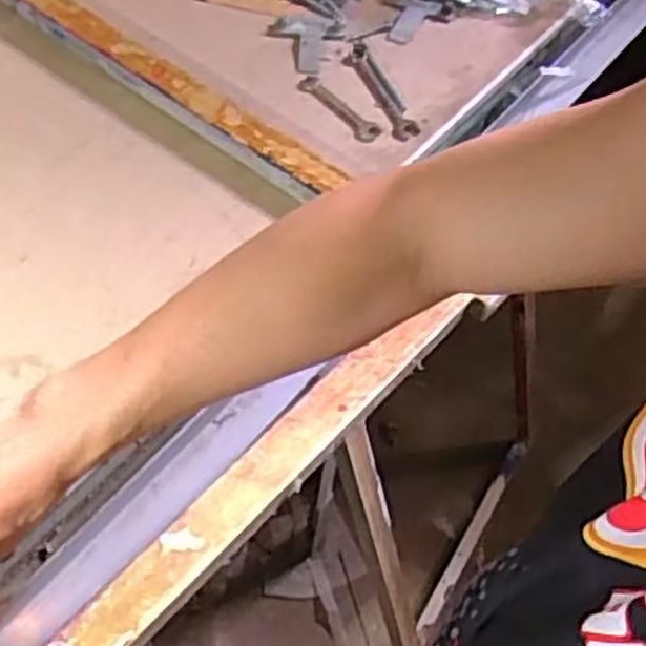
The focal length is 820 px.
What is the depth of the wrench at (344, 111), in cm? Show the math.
Edges: (299, 80), (376, 140)
Physical size across the line of sight: about 10.0 cm
Apparent size = sqrt((376 - 299)^2 + (140 - 80)^2) = 98 px
Depth = focal length * physical size / apparent size = 820 * 10.0 / 98 = 83.7 cm
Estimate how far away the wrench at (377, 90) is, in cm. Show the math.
Edges: (350, 44), (410, 139)
Physical size across the line of sight: about 11.7 cm
Apparent size = sqrt((410 - 350)^2 + (139 - 44)^2) = 112 px
Depth = focal length * physical size / apparent size = 820 * 11.7 / 112 = 85.7 cm
